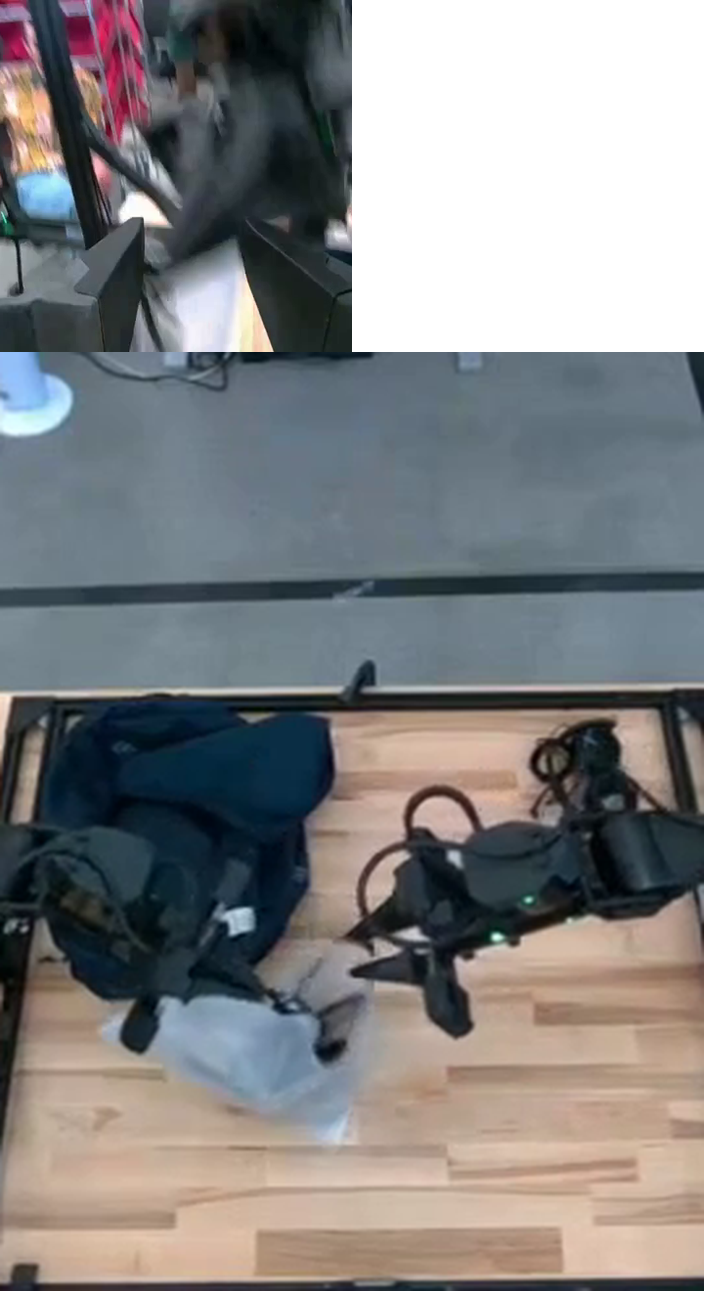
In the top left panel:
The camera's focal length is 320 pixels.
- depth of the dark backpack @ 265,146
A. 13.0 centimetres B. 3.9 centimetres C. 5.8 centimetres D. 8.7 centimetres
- A
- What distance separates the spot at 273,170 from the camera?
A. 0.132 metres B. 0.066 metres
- A
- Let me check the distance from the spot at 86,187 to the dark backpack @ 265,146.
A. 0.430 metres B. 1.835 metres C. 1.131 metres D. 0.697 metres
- A
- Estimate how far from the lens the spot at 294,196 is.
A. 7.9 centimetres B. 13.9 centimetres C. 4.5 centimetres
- B
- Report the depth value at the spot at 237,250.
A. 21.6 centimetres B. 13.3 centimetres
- B
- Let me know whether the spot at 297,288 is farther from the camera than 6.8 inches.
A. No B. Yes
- A
